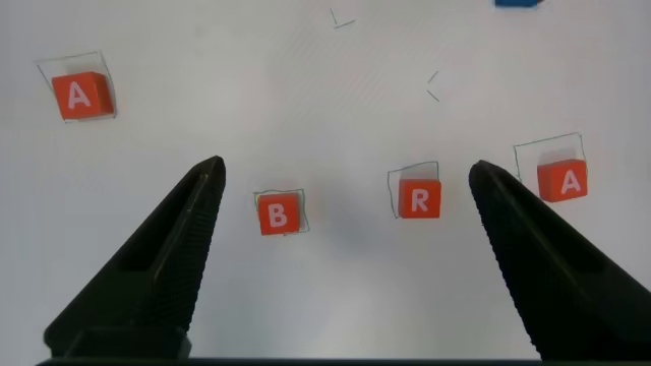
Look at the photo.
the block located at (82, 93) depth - 9 inches
